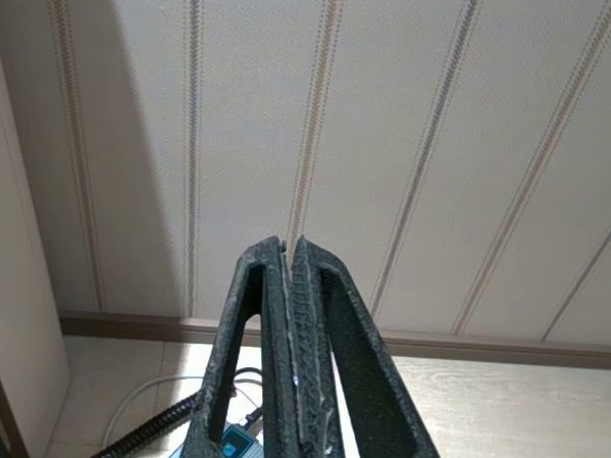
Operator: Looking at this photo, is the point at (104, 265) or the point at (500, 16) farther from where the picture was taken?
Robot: the point at (104, 265)
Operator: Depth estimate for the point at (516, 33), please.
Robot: 59.2 centimetres
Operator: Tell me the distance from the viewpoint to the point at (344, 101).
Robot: 64.8 centimetres
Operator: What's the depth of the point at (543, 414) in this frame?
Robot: 86.9 centimetres
